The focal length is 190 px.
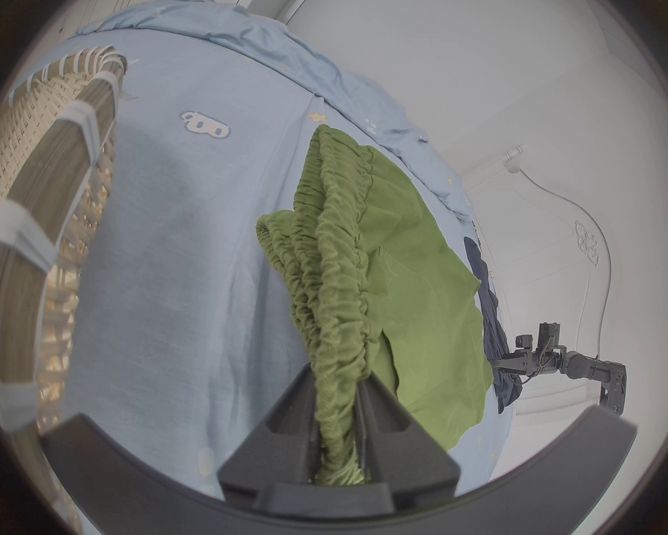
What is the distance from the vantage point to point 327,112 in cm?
28.9

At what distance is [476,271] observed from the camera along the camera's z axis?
512mm

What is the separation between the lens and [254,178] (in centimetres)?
13.6

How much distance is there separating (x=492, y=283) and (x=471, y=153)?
3.501 ft

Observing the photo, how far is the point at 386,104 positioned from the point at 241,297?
0.644 m

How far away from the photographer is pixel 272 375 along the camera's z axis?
3.72 inches

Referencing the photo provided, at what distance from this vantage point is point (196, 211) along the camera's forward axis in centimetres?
10.0

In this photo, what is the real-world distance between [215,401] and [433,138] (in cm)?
185.9

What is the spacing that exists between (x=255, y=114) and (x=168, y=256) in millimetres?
190

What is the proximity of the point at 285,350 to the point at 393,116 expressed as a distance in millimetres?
597

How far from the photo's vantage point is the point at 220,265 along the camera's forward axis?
9.8cm

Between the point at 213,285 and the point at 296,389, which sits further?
the point at 213,285

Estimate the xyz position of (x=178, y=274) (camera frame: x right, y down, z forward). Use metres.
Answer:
(-0.084, 0.004, 0.083)

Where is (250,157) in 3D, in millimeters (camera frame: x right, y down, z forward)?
(-74, -97, 141)

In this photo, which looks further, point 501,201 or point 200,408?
point 501,201

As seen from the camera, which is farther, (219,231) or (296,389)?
(219,231)

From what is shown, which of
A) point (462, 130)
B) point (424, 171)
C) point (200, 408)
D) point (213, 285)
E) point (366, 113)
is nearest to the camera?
point (200, 408)

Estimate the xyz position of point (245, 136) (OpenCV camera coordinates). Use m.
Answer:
(-0.086, -0.126, 0.147)

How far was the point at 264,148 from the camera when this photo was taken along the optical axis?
155 millimetres

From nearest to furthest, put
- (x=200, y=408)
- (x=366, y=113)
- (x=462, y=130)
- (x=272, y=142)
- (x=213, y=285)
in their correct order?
(x=200, y=408)
(x=213, y=285)
(x=272, y=142)
(x=366, y=113)
(x=462, y=130)

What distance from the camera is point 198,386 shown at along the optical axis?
0.068 meters

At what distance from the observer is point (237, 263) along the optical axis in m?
0.104

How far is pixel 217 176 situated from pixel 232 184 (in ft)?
0.044
